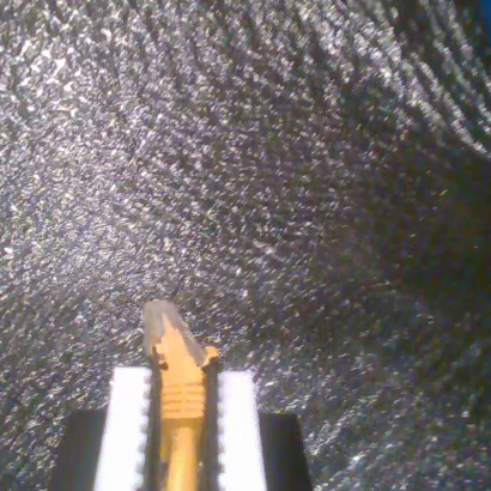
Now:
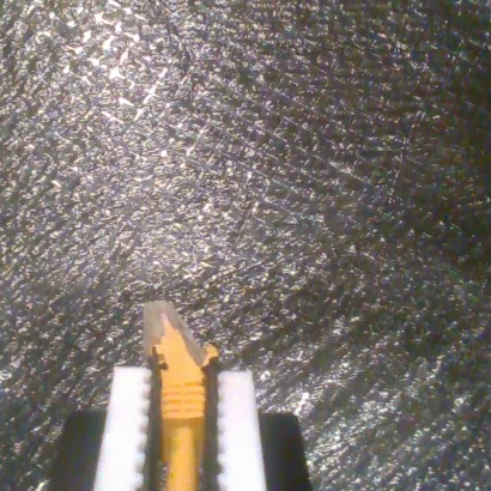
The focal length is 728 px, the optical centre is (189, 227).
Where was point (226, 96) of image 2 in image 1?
[167, 180]
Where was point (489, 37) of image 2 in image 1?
[395, 140]
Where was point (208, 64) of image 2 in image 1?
[153, 150]
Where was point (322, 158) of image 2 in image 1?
[248, 239]
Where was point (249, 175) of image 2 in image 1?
[184, 251]
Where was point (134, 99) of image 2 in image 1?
[85, 179]
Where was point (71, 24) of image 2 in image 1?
[31, 108]
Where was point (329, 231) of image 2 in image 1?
[251, 305]
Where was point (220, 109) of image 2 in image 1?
[161, 191]
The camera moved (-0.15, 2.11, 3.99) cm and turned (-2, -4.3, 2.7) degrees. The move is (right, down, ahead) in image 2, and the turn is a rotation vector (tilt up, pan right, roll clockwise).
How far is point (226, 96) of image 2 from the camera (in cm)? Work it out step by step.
Match in image 1: (167, 180)
Lens distortion: small
With the camera's turn undone = (167, 180) rotated by (2, 4.3, -2.7) degrees = (219, 154)
Disparity in y = 154 - 96 = 58 px
Pixels from centre = 154 - 227 = -73 px
Depth = (focal length * move down - pixels from centre * move ahead) / disparity = (728 * 2.11 - (-73) * 3.99) / 58 = (1536.08 - (-291.27)) / 58 = 1827.35 / 58 = 31.5 cm
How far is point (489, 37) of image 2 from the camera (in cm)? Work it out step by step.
Match in image 1: (395, 140)
Lens distortion: small
With the camera's turn undone = (395, 140) rotated by (2, 4.3, -2.7) degrees = (452, 100)
Disparity in y = 100 - 37 = 63 px
Pixels from centre = 100 - 227 = -127 px
Depth = (focal length * move down - pixels from centre * move ahead) / disparity = (728 * 2.11 - (-127) * 3.99) / 63 = (1536.08 - (-506.73)) / 63 = 2042.81 / 63 = 32.4 cm
